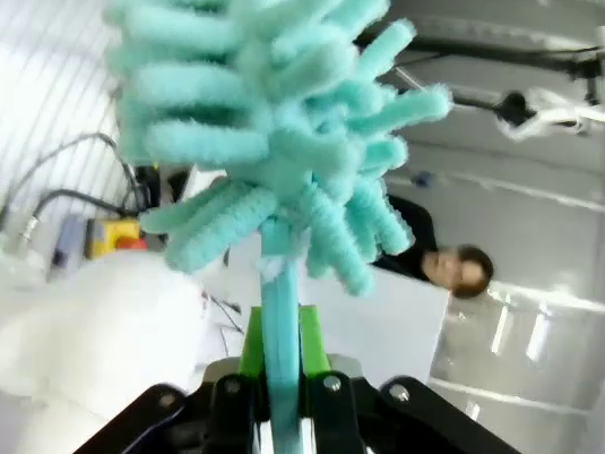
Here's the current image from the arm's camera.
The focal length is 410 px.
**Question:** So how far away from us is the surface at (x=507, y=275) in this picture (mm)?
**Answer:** 2246

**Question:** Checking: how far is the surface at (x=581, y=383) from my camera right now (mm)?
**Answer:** 1968

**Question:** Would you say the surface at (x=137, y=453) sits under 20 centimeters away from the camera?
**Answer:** yes

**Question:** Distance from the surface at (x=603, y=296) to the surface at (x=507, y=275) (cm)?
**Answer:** 67.4

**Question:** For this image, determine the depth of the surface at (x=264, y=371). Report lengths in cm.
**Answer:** 11.5

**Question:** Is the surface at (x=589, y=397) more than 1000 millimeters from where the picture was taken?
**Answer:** yes

